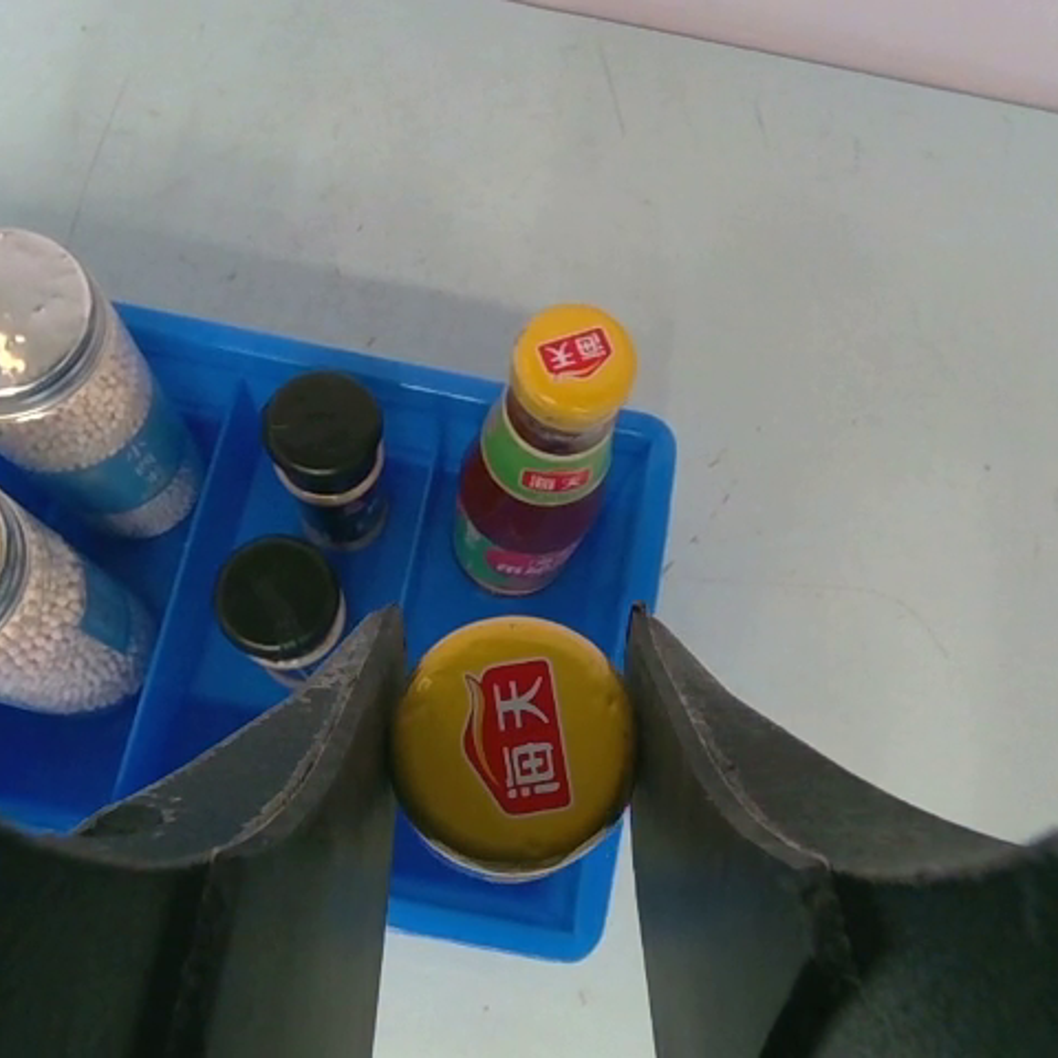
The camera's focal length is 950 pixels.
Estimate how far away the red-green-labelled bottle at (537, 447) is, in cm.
29.2
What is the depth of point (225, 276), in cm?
45.8
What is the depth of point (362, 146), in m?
0.486
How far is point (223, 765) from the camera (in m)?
0.088
